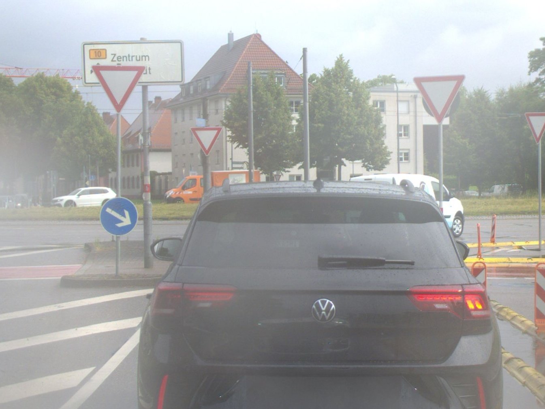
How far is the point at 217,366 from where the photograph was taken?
6.27 m

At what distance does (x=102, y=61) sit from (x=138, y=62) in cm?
65

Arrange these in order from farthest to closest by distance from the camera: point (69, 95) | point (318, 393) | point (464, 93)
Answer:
point (69, 95) > point (464, 93) > point (318, 393)

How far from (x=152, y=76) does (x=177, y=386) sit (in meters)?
15.3

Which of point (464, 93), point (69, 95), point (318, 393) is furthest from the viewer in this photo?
point (69, 95)

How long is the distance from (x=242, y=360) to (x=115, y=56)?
769 inches

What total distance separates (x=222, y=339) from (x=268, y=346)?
0.70 feet

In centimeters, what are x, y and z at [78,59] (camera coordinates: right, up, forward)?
(-353, 261, 2532)

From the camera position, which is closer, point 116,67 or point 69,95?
point 116,67

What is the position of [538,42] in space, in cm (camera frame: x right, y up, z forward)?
(402, 243, 2092)

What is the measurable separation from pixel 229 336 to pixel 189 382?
27 centimetres

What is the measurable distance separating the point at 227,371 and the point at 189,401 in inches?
8.9

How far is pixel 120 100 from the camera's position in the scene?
70.2 feet

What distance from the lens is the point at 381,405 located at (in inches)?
245

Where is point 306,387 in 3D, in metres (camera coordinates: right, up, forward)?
(0.15, -0.80, 6.13)

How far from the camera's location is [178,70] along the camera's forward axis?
83.5 ft

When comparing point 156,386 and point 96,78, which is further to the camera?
point 96,78

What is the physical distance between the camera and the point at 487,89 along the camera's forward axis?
2115 centimetres

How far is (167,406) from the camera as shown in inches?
248

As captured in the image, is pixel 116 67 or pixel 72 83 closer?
pixel 116 67

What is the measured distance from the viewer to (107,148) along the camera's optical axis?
21223 mm

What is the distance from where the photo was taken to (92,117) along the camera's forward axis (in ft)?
69.9

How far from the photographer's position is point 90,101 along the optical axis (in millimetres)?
25358
